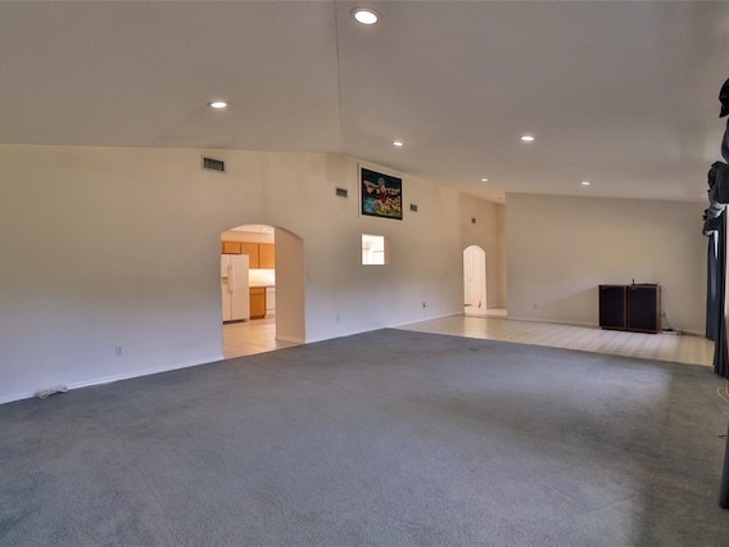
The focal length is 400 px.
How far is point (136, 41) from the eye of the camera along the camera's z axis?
272 centimetres

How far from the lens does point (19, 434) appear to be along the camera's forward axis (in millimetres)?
3363

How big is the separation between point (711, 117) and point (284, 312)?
6.41m

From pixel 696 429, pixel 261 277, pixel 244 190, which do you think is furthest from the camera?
pixel 261 277

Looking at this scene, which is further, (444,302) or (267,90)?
(444,302)

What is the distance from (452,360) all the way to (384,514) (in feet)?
12.1

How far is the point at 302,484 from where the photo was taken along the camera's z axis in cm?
247

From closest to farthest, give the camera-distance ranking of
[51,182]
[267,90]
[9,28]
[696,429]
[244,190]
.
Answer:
[9,28] → [696,429] → [267,90] → [51,182] → [244,190]

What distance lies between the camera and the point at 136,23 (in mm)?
2519

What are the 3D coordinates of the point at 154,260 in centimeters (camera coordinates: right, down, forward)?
(-277, -18, 534)

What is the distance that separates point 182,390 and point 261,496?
256cm

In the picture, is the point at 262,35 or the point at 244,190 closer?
the point at 262,35

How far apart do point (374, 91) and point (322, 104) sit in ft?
2.39

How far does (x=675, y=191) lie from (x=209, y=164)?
7610 mm

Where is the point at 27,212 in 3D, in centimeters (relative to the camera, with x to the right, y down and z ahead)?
(-366, -66, 441)

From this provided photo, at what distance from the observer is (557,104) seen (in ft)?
11.6

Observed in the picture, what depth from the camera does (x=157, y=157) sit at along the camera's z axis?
534 cm

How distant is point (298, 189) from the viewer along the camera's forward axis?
22.9 ft

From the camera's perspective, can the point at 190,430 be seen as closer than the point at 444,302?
Yes

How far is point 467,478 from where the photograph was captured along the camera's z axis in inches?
98.6

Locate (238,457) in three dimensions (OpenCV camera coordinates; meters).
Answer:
(-0.89, 1.30, 2.85)

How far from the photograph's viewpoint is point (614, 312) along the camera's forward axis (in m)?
8.17

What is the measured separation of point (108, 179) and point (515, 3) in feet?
15.9
